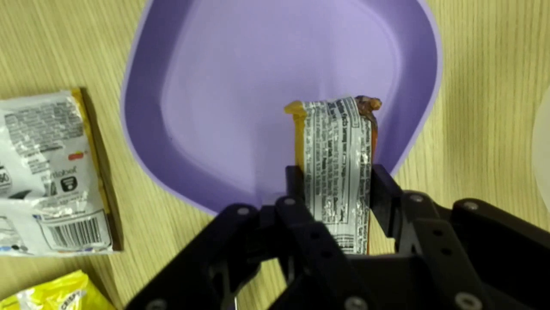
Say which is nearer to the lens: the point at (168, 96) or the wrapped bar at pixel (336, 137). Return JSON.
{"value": "wrapped bar at pixel (336, 137)"}
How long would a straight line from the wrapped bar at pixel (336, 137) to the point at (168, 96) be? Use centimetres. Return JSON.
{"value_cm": 13.3}
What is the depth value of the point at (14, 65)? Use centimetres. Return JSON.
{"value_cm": 22.3}
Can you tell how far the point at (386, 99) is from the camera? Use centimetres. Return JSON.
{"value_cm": 22.4}
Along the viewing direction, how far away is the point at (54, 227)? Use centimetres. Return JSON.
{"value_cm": 22.4}
